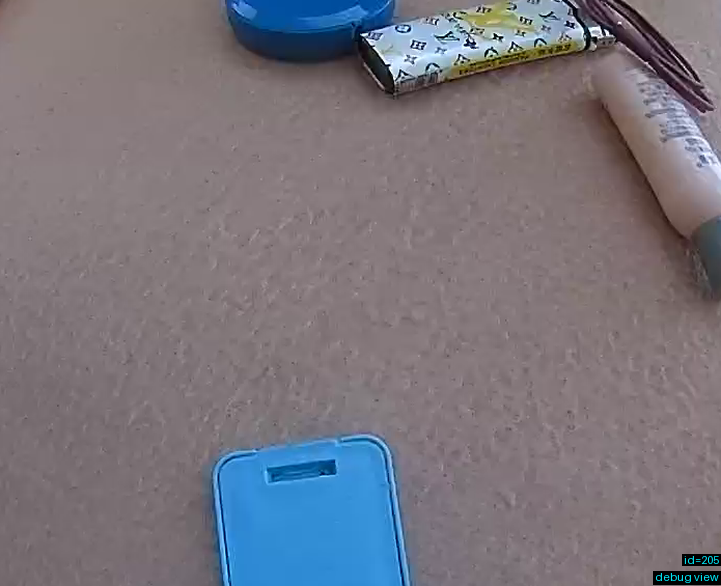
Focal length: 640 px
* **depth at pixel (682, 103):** 0.154 meters.
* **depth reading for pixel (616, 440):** 0.129 meters.
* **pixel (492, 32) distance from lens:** 0.171 meters.
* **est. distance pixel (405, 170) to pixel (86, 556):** 0.117 meters.
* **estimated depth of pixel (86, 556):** 0.117 meters.
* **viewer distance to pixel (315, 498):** 0.119 meters.
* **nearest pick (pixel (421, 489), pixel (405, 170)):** Pixel (421, 489).
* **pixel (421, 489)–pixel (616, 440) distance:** 0.045 meters.
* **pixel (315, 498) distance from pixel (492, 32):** 0.135 meters.
